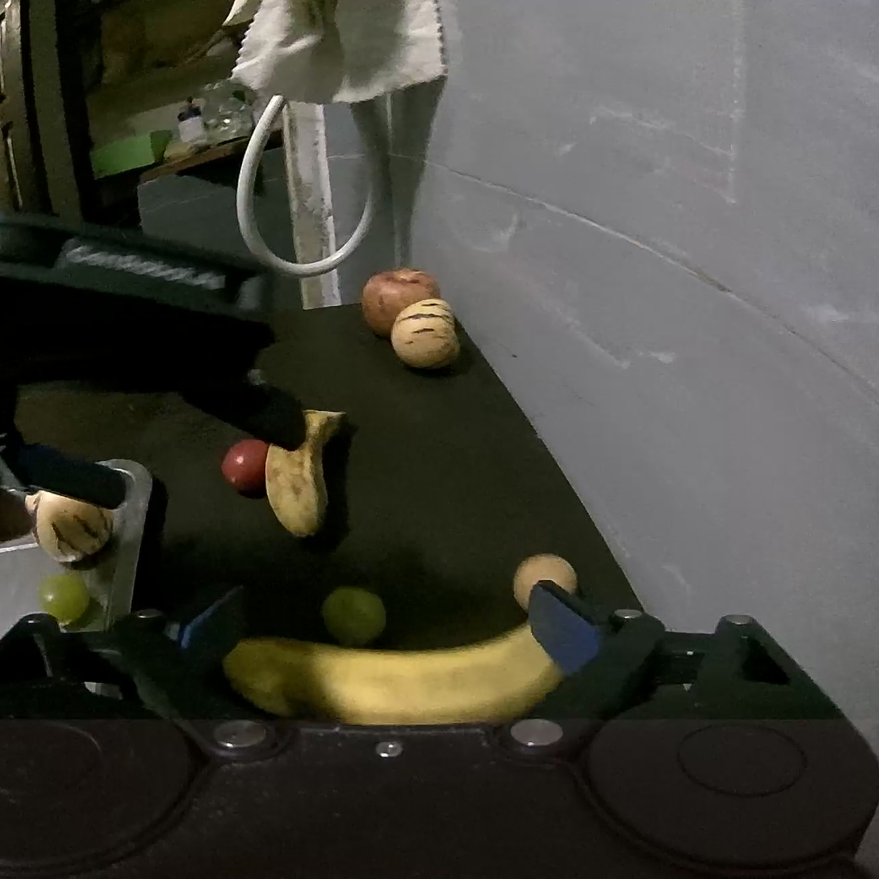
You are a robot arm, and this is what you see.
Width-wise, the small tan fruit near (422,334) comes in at 0.048 m.
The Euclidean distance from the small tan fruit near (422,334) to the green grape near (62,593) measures 0.283 m.
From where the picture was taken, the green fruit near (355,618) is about 0.194 m away.
